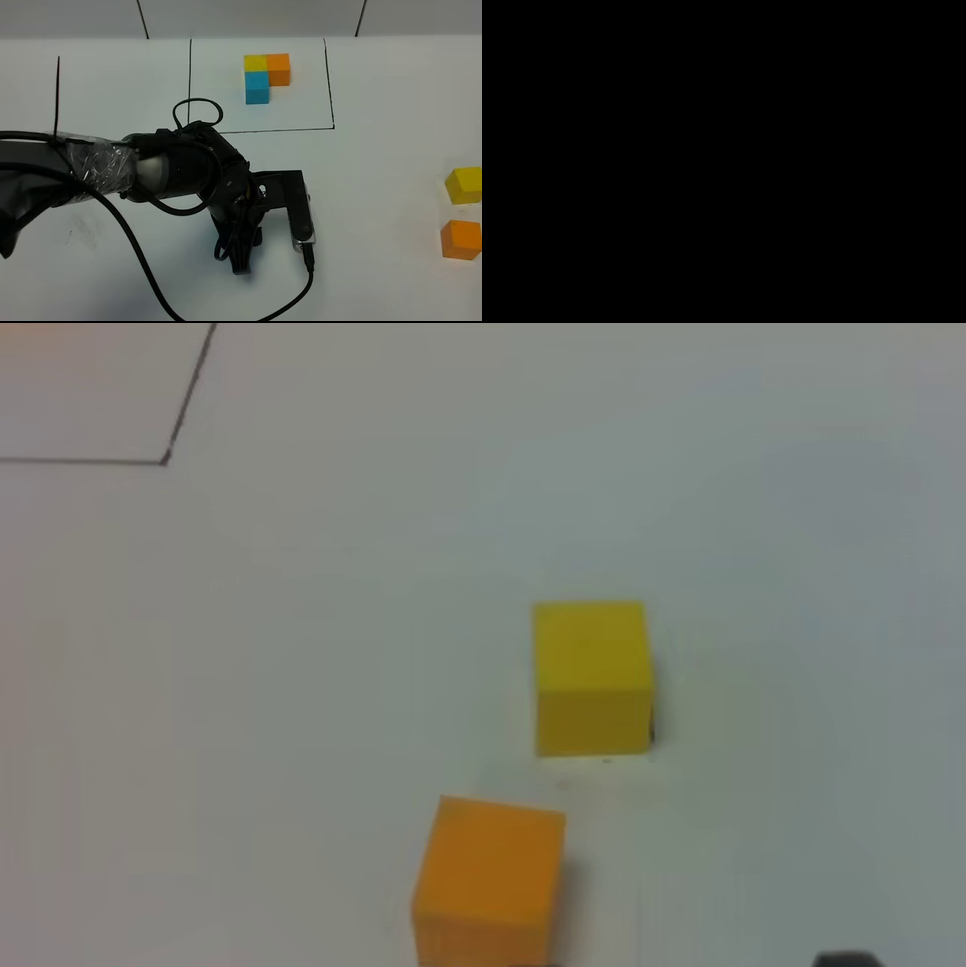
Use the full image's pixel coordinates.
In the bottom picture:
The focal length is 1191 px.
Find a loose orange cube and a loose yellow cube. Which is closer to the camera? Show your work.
Loose orange cube: pixel (488, 884), depth ≈ 35.3 cm
Loose yellow cube: pixel (591, 676), depth ≈ 40.2 cm
Depths: 35.3 < 40.2
Answer: loose orange cube
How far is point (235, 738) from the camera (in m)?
0.426
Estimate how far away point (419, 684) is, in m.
0.446
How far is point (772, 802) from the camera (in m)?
0.421
